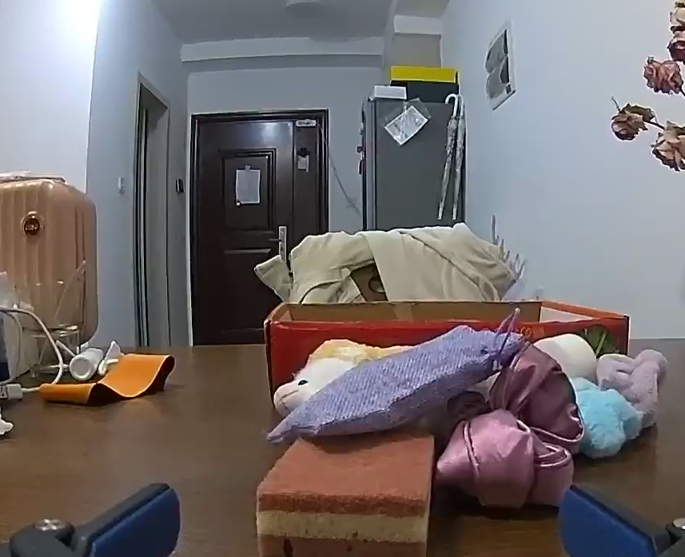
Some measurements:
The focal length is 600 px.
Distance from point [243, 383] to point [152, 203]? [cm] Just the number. 398.0
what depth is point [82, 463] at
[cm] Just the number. 34.5
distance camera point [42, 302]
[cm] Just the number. 67.2
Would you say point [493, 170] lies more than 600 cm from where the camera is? No.
